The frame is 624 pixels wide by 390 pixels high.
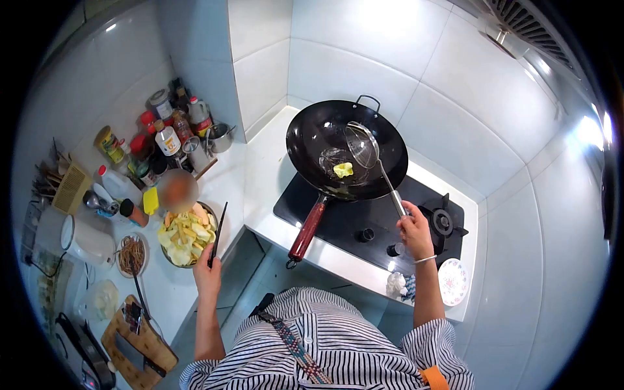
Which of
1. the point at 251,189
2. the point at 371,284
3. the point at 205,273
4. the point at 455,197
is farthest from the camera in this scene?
the point at 455,197

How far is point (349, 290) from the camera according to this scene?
120.3 centimetres

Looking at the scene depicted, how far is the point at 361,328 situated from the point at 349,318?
0.030m

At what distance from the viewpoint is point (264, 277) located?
1.224 metres

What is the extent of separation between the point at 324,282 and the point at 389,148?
0.968 metres

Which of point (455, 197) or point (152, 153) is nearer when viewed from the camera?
point (152, 153)

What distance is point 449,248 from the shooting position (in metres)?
0.644

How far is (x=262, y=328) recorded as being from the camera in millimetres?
260

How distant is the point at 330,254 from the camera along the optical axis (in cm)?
61.0

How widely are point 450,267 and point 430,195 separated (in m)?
0.326

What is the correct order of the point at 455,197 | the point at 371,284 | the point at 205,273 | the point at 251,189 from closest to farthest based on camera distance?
1. the point at 205,273
2. the point at 371,284
3. the point at 251,189
4. the point at 455,197

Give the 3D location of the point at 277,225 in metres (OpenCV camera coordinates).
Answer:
(-0.116, 0.097, 0.635)

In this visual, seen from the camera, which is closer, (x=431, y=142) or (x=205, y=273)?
(x=205, y=273)

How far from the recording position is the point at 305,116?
0.591 meters

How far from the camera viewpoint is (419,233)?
35.1cm

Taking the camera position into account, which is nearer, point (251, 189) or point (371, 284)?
point (371, 284)

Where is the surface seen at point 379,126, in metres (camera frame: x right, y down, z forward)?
(0.232, -0.239, 0.643)

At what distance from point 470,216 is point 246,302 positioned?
140.7cm

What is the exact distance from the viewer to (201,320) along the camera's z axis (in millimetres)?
302

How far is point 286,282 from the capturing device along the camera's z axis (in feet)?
4.126

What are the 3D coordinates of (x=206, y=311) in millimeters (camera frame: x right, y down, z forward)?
(-218, 236, 309)

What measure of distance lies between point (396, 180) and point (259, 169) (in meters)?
0.488

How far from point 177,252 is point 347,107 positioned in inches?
30.10
